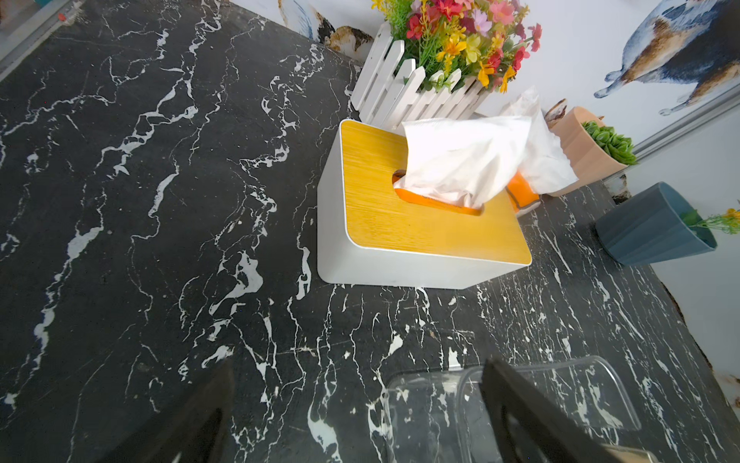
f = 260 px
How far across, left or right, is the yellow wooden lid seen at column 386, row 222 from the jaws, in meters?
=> With respect to the gripper tips, the lateral displacement of the yellow wooden lid seen at column 386, row 222 is 0.020 m right.
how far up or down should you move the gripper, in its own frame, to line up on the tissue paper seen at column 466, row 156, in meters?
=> In the tool frame, the vertical correction needed to align with the tissue paper seen at column 466, row 156 is 0.035 m up.
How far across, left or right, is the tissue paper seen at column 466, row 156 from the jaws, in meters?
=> With respect to the gripper tips, the lateral displacement of the tissue paper seen at column 466, row 156 is 0.095 m right.
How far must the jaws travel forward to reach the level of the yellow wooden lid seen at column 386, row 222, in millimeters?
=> The approach depth from the fingertips to the yellow wooden lid seen at column 386, row 222 is about 127 mm.
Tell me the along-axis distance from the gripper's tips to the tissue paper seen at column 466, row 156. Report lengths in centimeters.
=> For the fingertips to be even with the tissue paper seen at column 466, row 156, the arm must advance 17.2 cm.
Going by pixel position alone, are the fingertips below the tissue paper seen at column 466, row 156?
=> Yes.
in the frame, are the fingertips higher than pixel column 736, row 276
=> No.
